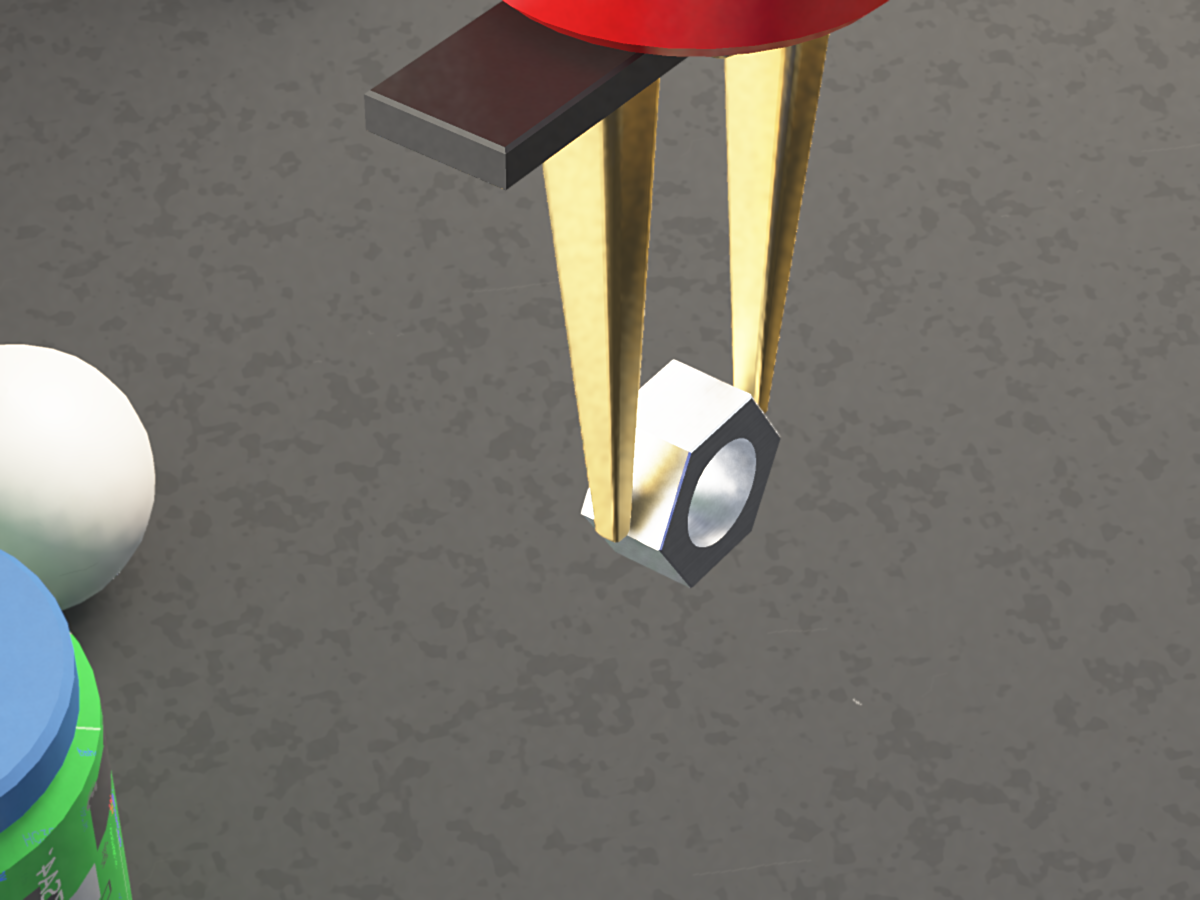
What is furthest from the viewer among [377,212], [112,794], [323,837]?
[377,212]

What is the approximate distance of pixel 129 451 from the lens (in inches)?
32.72

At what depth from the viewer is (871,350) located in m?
0.92

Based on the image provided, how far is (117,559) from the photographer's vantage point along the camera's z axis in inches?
32.89

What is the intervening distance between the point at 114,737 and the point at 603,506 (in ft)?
1.27

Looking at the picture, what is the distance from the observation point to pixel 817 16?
41.1cm

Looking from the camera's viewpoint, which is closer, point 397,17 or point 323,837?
point 323,837

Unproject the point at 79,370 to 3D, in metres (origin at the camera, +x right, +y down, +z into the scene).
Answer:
(-0.126, -0.019, 0.835)

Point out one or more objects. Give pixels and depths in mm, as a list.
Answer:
- nut (694, 473): 477 mm

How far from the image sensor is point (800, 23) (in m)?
0.41

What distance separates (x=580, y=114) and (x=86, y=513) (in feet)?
1.42

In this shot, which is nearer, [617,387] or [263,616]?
[617,387]

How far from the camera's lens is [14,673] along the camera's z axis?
70.6 centimetres

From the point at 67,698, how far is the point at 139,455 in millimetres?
140

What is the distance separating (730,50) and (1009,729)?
1.487ft

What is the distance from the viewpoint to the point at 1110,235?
3.119 feet

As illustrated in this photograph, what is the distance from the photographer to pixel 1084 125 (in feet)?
3.21

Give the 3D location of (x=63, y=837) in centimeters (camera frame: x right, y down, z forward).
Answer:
(-11.0, 8.0, 71.1)
